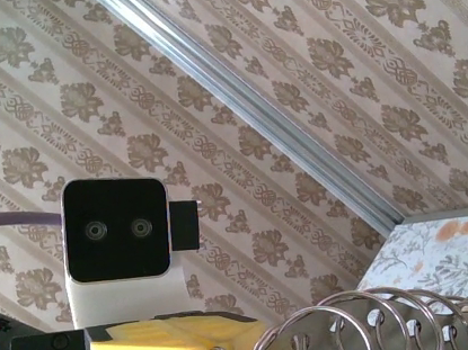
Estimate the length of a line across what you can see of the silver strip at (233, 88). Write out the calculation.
Actual span ≈ 4.8 cm
Opposite edges: (223, 101), (241, 80)
Apparent span = √((241 - 223)² + (101 - 80)²) = 28 px
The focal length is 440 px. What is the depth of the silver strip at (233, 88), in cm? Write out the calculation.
Distance from the camera = focal length · actual span / apparent span = 440 · 4.8 / 28 = 75.4 cm
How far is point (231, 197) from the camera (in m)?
0.78
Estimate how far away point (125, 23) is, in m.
0.75
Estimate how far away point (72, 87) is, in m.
0.72
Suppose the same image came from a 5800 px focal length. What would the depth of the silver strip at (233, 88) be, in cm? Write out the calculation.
Distance from the camera = focal length · actual span / apparent span = 5800 · 4.8 / 28 = 994.3 cm
